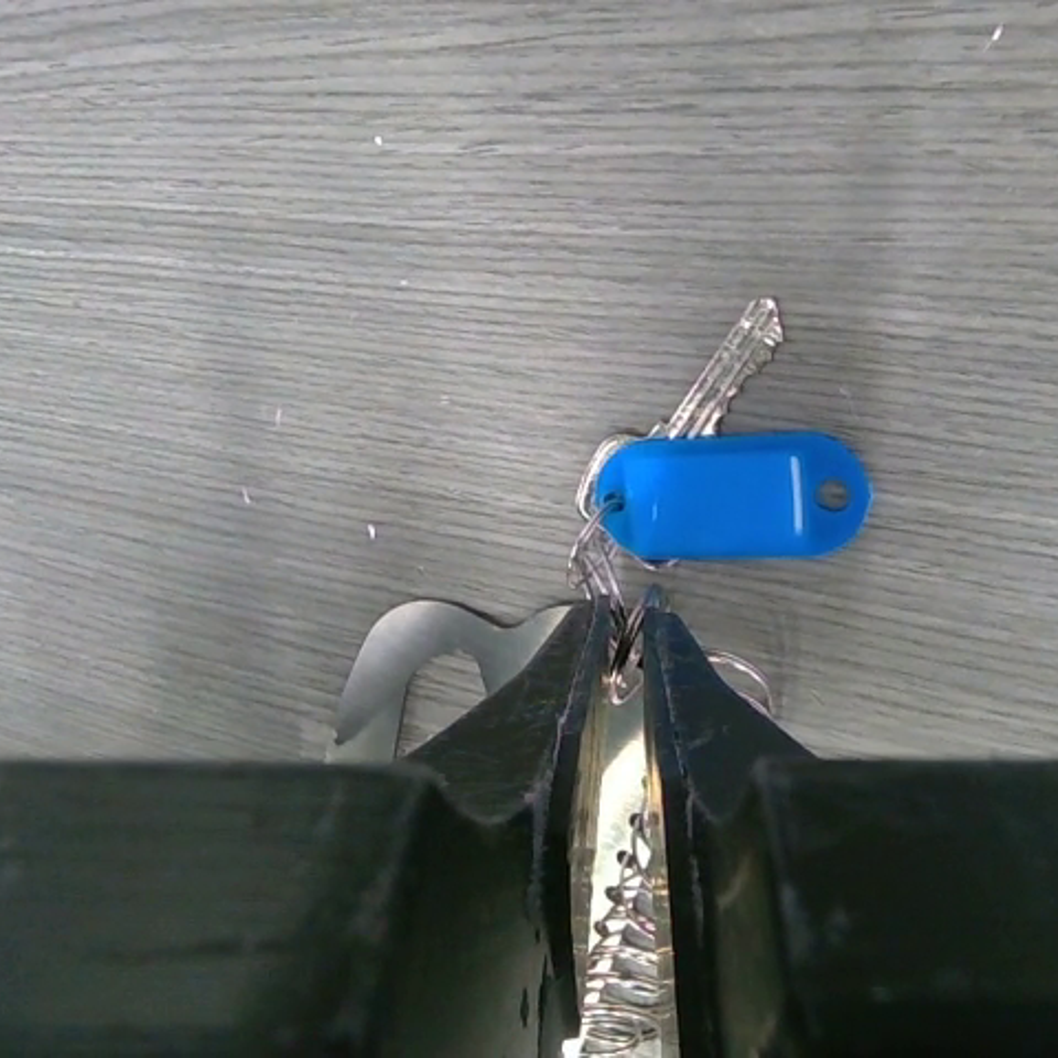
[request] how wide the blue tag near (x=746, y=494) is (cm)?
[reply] 2.1 centimeters
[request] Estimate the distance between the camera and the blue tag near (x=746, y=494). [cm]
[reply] 14.5 centimeters
